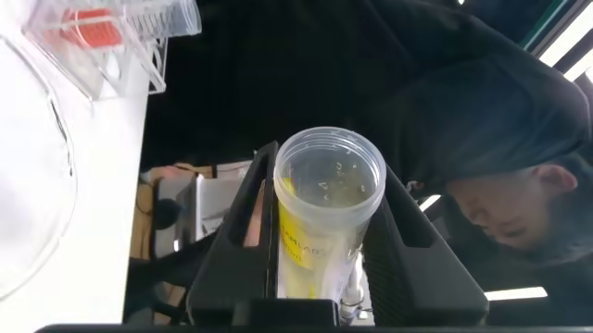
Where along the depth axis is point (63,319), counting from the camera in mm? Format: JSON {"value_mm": 220}
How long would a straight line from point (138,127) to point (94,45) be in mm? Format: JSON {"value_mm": 142}
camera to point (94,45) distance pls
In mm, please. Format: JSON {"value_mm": 246}
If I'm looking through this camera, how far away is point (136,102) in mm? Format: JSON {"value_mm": 381}
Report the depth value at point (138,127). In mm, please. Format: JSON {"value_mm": 376}
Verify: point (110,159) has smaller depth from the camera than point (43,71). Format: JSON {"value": false}
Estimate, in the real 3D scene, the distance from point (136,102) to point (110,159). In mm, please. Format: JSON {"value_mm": 107}
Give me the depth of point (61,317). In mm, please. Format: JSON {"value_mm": 218}
